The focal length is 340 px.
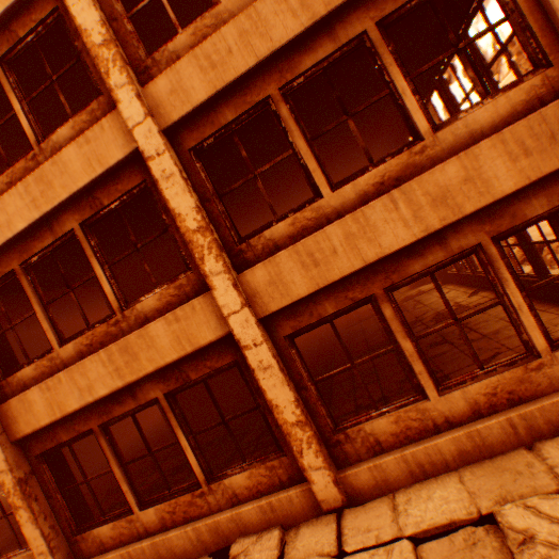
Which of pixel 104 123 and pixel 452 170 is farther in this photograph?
pixel 104 123

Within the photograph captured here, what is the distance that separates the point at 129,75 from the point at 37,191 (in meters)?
2.31

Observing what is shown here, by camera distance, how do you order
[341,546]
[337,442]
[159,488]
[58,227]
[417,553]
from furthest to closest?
[159,488] > [58,227] > [337,442] > [341,546] > [417,553]

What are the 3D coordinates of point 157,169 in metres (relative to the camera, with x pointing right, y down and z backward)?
(-1.75, -1.56, -4.83)

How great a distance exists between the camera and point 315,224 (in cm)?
467

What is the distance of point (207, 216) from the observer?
4936 mm

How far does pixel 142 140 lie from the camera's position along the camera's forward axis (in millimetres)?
4844

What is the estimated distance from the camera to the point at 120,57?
15.9 feet

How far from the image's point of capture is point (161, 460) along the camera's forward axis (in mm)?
9026

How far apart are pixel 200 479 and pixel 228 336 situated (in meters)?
2.34

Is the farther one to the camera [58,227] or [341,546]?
[58,227]

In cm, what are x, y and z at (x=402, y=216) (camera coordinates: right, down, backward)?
(151, -78, -435)

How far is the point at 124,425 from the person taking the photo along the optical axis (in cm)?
1435

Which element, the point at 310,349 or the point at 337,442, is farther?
the point at 310,349

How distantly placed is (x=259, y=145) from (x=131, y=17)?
125 inches

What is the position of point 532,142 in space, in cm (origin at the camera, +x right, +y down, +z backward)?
(285, -154, -408)

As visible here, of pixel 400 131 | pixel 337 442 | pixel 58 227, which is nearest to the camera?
pixel 337 442

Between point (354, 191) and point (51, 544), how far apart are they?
24.5 feet

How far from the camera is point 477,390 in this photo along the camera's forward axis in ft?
14.5

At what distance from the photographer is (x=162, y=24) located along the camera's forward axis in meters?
7.17

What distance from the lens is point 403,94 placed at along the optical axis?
4415mm

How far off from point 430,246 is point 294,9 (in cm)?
346

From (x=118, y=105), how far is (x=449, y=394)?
19.8ft
